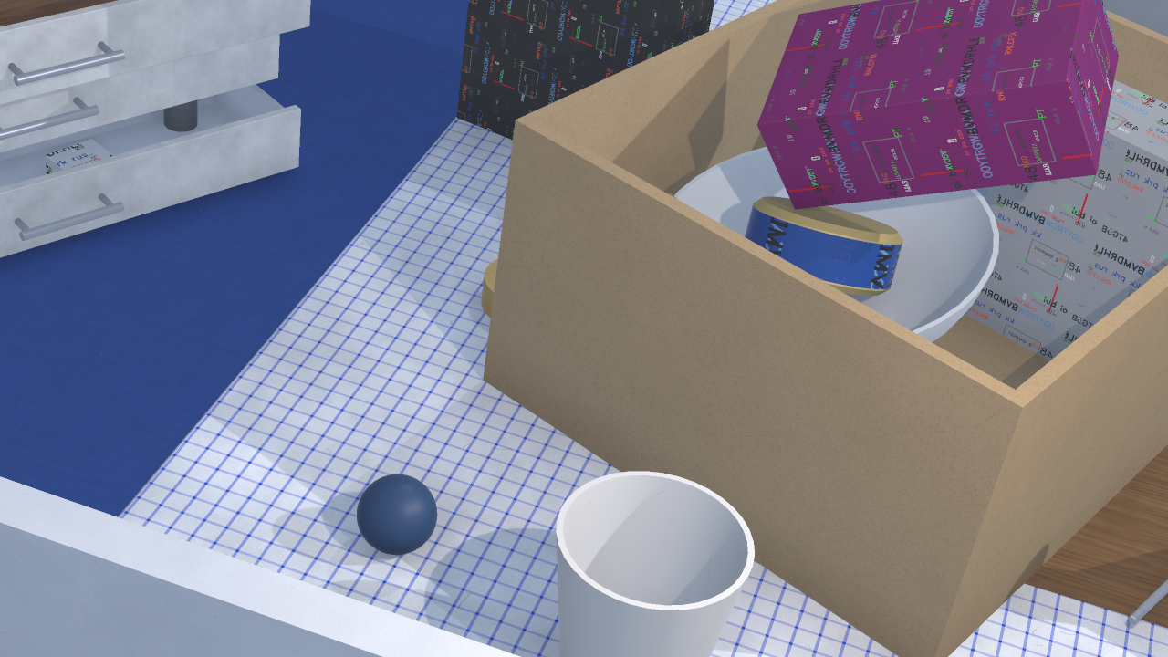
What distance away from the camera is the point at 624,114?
994 mm

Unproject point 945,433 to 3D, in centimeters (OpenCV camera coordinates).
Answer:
(16.3, 4.8, 82.5)

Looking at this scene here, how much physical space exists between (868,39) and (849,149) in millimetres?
65

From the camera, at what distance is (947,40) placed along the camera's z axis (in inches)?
37.21

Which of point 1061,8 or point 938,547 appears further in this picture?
point 1061,8

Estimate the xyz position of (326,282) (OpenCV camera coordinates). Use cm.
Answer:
(-15.3, -2.7, 108.7)

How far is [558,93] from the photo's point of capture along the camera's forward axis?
120.8cm

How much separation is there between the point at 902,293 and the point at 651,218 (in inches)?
7.91

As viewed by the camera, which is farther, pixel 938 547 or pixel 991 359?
pixel 991 359

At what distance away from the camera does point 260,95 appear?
7.638 ft

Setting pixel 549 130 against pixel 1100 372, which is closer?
pixel 1100 372

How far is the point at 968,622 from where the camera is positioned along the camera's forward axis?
0.90 metres

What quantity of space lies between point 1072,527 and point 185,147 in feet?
4.77

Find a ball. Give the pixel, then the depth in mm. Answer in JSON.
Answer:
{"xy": [397, 514], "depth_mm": 886}

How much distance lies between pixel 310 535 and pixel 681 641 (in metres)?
0.22

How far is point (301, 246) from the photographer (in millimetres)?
2217

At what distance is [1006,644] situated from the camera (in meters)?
0.92

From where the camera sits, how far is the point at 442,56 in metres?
2.64
